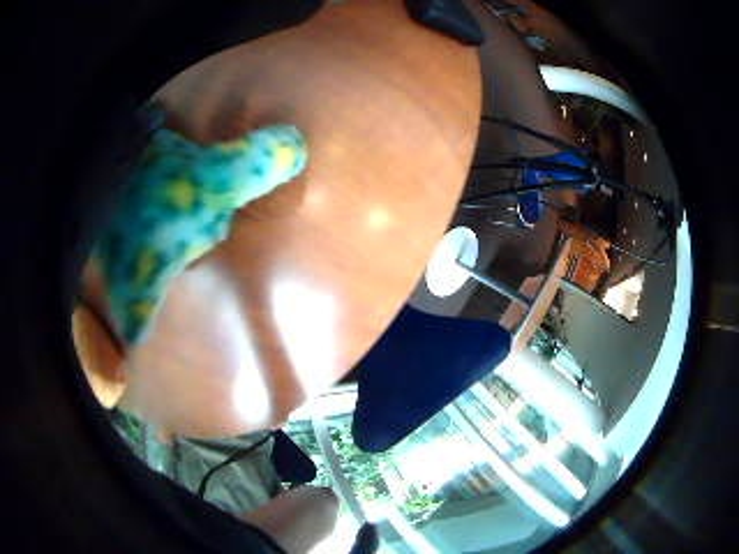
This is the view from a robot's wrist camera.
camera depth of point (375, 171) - 8.9cm
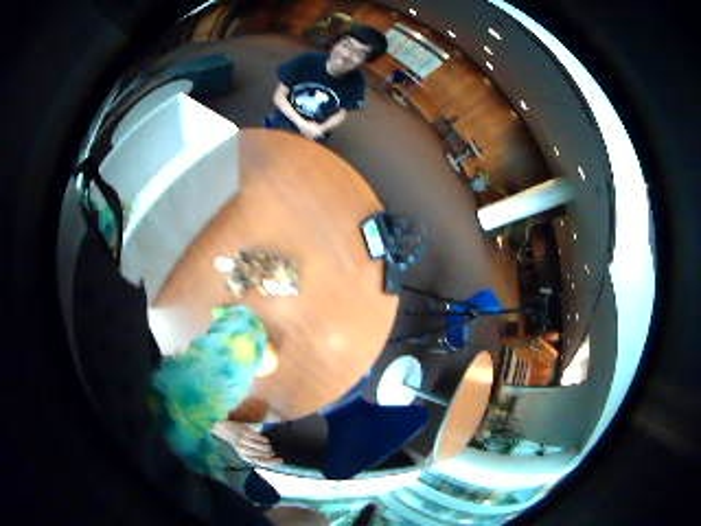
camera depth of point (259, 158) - 44.6cm
